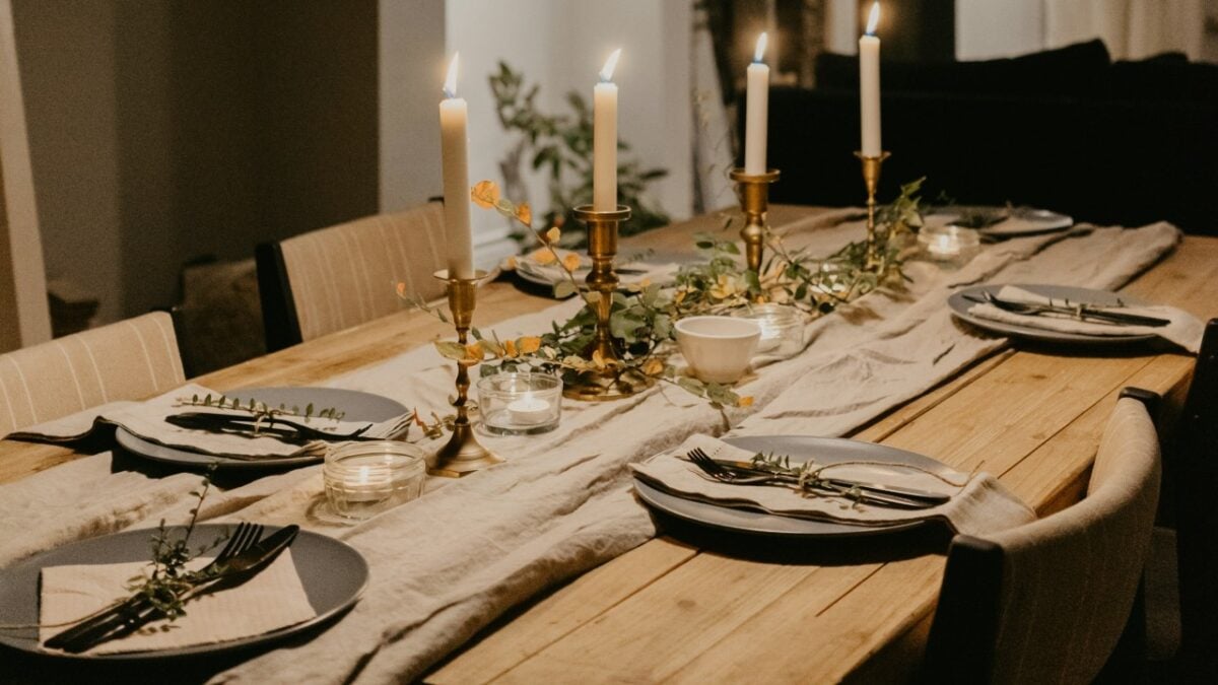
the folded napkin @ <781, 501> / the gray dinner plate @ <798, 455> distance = 0.14 m
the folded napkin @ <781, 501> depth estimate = 1.79 m
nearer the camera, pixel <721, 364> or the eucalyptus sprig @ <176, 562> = the eucalyptus sprig @ <176, 562>
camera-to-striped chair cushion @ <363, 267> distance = 2.77 m
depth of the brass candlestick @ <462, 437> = 1.90 m
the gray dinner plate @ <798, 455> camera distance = 1.93 m
